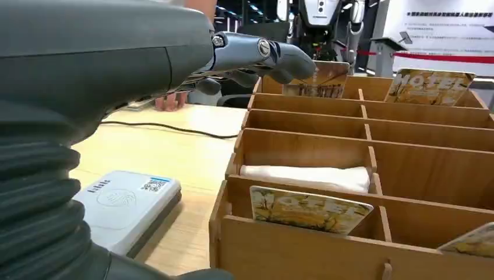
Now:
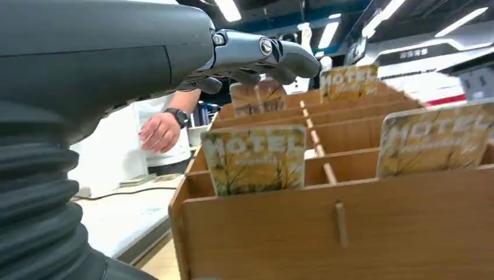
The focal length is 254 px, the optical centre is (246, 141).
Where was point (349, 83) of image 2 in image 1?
[428, 87]
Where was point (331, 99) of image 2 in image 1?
[398, 99]
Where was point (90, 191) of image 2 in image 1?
hidden
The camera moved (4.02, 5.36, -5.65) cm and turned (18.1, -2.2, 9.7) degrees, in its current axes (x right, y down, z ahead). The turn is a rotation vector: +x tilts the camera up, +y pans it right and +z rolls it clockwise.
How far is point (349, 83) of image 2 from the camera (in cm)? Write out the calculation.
Same point in image 1: (428, 87)
Lens distortion: small
Corrected for the turn = (428, 87) rotated by (-18.1, 2.2, -9.7) degrees = (431, 137)
Shift in x = 431 - 349 = 82 px
Pixels from centre = 431 - 246 = 185 px
Depth = (focal length · move right - pixels from centre · move ahead) / shift = (254 · 4.02 - 185 · (-5.65)) / 82 = (1021.08 - (-1045.25)) / 82 = 2066.33 / 82 = 25.2 cm
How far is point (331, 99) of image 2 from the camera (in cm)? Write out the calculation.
Same point in image 1: (398, 99)
Lens distortion: small
Corrected for the turn = (398, 99) rotated by (-18.1, 2.2, -9.7) degrees = (406, 153)
Shift in x = 406 - 331 = 75 px
Pixels from centre = 406 - 246 = 160 px
Depth = (focal length · move right - pixels from centre · move ahead) / shift = (254 · 4.02 - 160 · (-5.65)) / 75 = (1021.08 - (-904)) / 75 = 1925.08 / 75 = 25.7 cm
